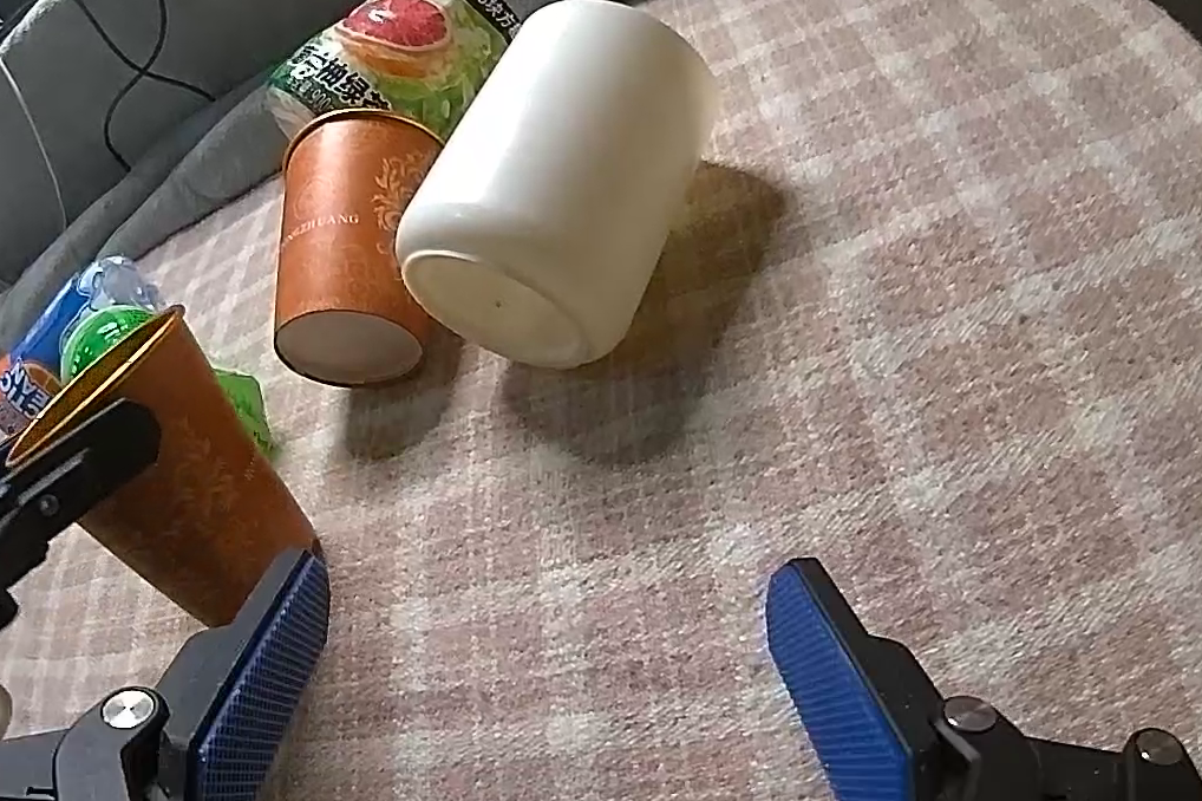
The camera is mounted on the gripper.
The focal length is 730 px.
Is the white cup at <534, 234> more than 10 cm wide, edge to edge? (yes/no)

no

